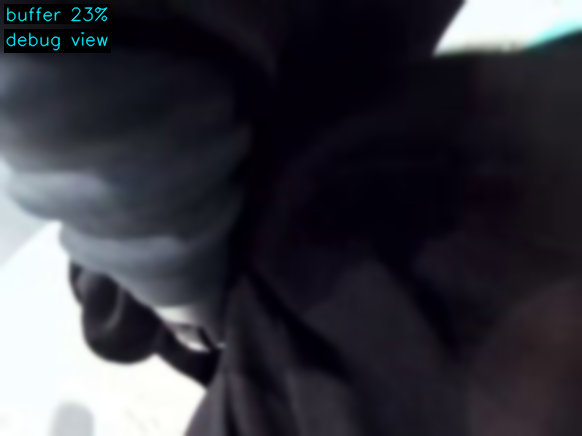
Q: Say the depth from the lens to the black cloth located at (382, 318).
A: 6.0 cm
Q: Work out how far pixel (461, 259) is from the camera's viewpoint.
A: 6.0 cm
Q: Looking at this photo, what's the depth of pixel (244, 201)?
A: 6.8 cm
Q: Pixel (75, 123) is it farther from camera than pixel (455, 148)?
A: no
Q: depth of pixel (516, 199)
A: 6.0 cm
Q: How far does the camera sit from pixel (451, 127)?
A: 6.5 cm
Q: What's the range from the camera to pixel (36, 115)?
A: 3.8 cm
